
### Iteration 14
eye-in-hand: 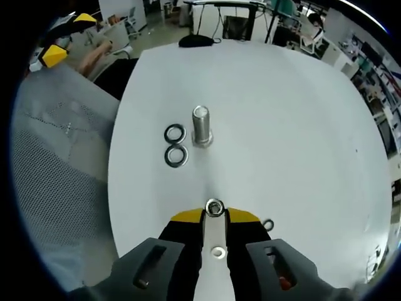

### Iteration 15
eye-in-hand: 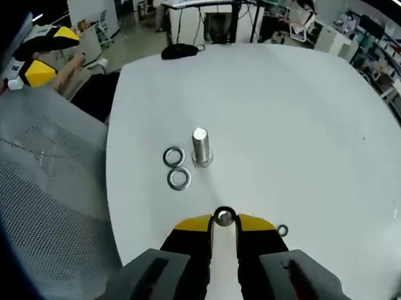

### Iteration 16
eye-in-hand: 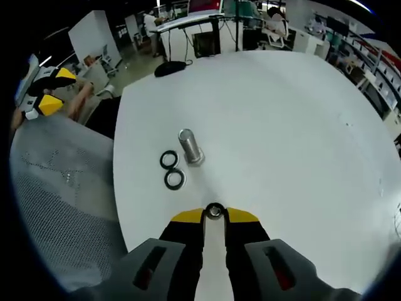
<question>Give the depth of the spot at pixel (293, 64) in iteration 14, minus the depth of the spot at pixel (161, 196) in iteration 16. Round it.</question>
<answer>13 centimetres</answer>
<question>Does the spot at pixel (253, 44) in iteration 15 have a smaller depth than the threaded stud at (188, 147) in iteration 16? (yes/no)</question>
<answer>no</answer>
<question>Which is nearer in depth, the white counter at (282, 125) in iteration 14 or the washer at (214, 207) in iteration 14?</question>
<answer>the washer</answer>
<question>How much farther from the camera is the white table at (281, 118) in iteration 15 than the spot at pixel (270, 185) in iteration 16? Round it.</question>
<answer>8 centimetres</answer>
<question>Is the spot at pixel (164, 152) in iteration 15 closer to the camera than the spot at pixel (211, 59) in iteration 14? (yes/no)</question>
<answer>yes</answer>
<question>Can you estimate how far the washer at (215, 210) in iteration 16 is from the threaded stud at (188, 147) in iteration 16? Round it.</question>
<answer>8 centimetres</answer>
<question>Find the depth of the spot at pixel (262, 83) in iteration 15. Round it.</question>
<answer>32 centimetres</answer>
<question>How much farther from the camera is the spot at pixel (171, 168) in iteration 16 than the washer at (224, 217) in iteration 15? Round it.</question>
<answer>9 centimetres</answer>
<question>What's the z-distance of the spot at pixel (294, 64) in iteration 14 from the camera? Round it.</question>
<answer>31 centimetres</answer>
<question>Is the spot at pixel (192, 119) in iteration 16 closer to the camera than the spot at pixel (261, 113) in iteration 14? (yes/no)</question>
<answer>no</answer>
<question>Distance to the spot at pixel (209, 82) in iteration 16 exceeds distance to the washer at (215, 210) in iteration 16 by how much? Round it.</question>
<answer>20 centimetres</answer>
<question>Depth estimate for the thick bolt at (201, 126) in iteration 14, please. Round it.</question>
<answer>15 centimetres</answer>
